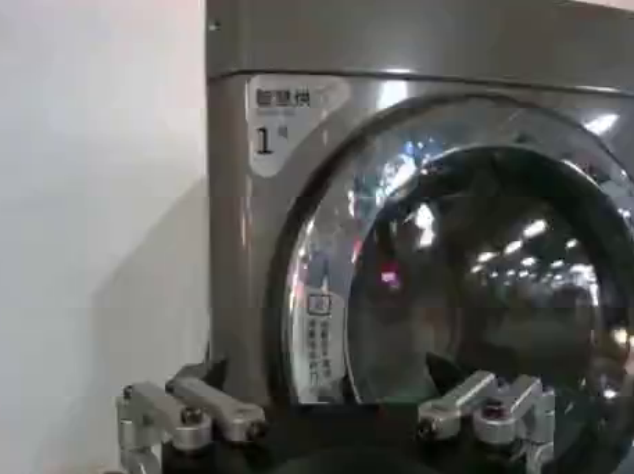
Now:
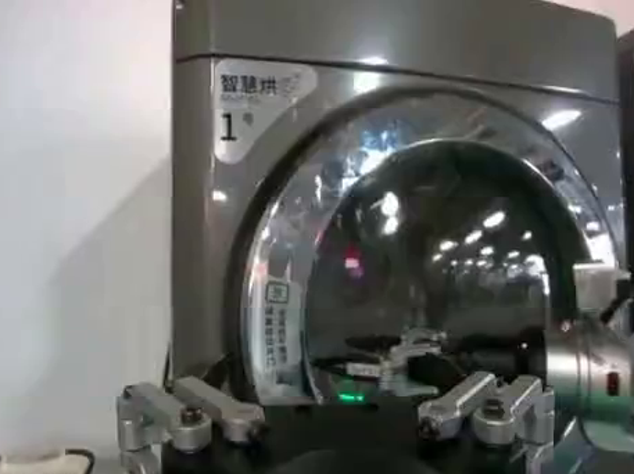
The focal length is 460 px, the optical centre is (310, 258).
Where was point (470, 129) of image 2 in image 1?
[507, 134]
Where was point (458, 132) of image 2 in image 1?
[494, 137]
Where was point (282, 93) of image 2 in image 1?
[315, 105]
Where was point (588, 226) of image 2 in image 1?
out of view
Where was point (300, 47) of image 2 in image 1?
[332, 60]
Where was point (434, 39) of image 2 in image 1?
[466, 46]
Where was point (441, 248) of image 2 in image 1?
[481, 260]
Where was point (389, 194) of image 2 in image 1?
[423, 206]
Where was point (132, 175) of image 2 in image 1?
[166, 199]
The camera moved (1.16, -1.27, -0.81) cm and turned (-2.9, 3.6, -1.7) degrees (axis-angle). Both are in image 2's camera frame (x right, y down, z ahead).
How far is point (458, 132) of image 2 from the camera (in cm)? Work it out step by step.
Same point in image 1: (494, 137)
Lens distortion: small
With the camera's turn undone = (494, 137) rotated by (2.9, -3.6, 1.7) degrees = (467, 120)
Parallax in y = 120 - 132 = -12 px
Pixels from centre = 120 - 258 = -138 px
Depth = (focal length × move down - pixels from centre × move ahead) / parallax = (460 × (-1.27) - (-138) × (-0.81)) / (-12) = (-584.2 - 111.78) / (-12) = -695.98 / (-12) = 58.0 cm
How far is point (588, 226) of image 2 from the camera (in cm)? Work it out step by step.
Same point in image 1: out of view, so can't triangulate
Depth ≈ 64.5 cm
